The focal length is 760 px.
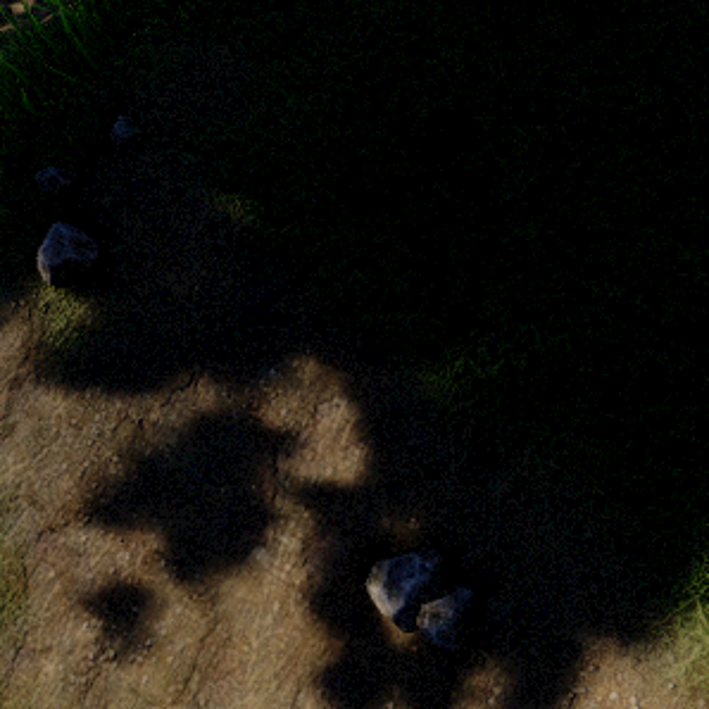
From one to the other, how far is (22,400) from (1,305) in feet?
1.80

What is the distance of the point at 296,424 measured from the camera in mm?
3342

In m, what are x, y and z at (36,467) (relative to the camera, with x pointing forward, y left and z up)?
(3.51, 1.51, -0.55)

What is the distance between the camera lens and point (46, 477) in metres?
3.49

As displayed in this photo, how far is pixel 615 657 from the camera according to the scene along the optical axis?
2358 millimetres

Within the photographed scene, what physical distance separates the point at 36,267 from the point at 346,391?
1785 millimetres

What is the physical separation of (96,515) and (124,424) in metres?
0.44

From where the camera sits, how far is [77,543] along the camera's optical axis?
3.33 metres

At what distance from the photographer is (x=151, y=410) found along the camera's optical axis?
3529 millimetres

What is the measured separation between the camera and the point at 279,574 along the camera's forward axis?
3031mm

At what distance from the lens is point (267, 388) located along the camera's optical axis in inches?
136

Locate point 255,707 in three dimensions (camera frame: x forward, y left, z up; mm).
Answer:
(2770, 381, -1363)

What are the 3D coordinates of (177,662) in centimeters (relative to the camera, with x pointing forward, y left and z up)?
(297, 73, -127)

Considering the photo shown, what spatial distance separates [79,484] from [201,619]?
910mm

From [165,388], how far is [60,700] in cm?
143

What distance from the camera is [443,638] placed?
259 cm

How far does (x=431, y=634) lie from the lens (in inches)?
102
